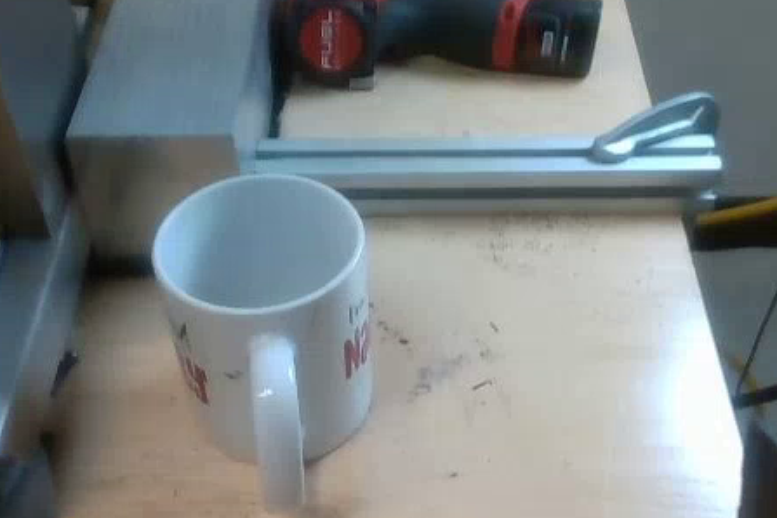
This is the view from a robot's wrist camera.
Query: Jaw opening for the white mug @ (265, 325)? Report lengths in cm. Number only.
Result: 7.8
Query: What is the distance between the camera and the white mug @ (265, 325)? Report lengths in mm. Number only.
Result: 387
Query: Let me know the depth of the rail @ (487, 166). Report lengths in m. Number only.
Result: 0.557
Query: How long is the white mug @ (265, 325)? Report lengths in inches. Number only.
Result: 4.9
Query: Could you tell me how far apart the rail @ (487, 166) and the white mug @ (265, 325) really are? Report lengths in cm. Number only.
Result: 21.1
